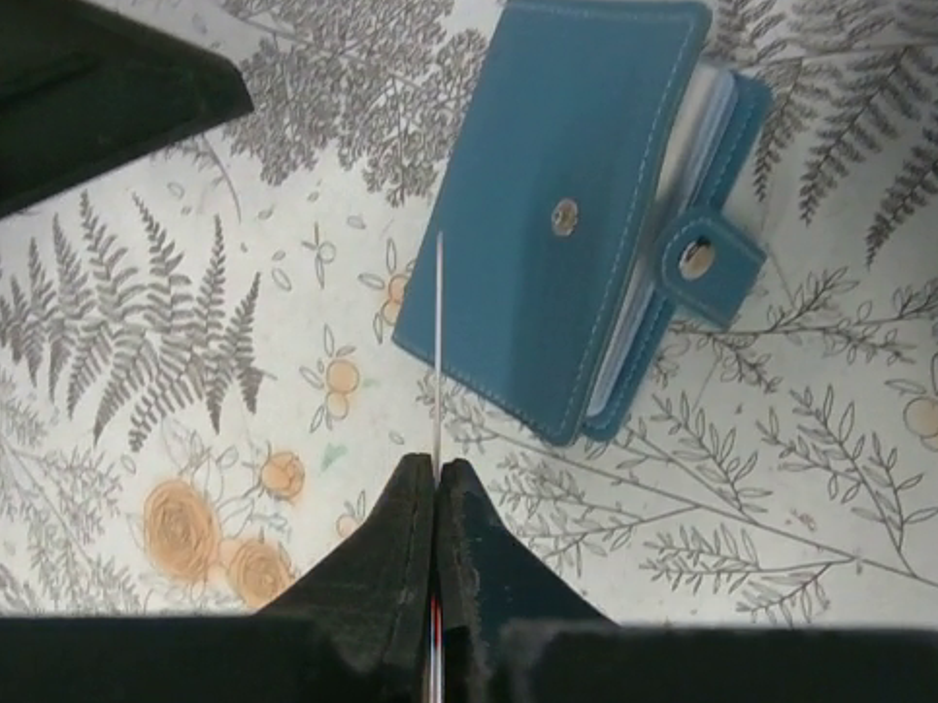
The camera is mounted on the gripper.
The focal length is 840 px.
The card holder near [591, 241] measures 8.5 centimetres across.
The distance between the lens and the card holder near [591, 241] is 19.3 centimetres.
